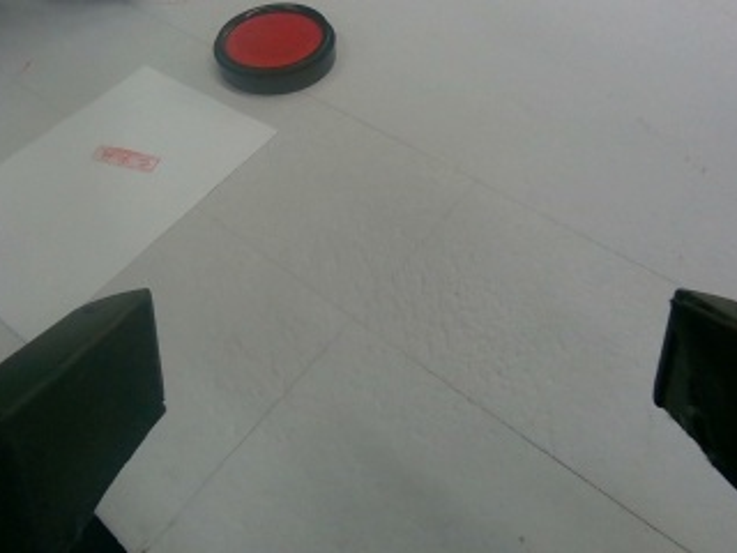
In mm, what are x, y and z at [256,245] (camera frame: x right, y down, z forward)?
(-49, -14, 219)

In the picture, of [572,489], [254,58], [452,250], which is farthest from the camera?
[254,58]

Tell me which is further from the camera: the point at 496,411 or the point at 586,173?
the point at 586,173

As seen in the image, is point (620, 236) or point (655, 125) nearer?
point (620, 236)

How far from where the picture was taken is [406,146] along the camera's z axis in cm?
25.0

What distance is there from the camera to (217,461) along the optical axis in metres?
0.171

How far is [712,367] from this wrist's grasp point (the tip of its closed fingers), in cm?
5.8

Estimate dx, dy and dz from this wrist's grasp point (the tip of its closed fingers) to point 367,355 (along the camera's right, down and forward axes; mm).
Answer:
(-8, 24, 78)

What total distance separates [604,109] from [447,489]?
210 mm

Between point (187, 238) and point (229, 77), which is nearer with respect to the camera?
point (187, 238)

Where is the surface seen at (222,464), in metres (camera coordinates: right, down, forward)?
(-0.050, 0.064, 0.170)

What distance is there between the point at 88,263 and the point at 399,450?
0.506 ft

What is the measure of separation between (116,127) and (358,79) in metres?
0.133

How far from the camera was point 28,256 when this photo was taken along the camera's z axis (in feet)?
0.715

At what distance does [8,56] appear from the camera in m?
0.299

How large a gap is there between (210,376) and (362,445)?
0.063 meters

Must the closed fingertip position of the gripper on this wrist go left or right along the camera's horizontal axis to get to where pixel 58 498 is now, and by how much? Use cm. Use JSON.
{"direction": "left", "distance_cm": 4.6}

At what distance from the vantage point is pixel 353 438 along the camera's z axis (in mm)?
174

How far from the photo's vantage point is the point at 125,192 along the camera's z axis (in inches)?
9.34

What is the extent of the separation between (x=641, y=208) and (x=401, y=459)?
0.156 meters

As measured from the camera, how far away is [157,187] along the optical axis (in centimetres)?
23.9

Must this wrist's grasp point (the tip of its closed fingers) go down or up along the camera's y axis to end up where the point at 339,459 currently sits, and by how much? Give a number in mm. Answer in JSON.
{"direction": "down", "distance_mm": 56}

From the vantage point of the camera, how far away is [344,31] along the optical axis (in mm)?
305

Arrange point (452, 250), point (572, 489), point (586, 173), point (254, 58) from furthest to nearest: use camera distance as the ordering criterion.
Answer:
point (254, 58), point (586, 173), point (452, 250), point (572, 489)

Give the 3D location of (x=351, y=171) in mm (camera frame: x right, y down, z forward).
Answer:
(-8, -51, 242)

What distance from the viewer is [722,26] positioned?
30.0 cm

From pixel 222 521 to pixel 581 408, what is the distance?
0.420 ft
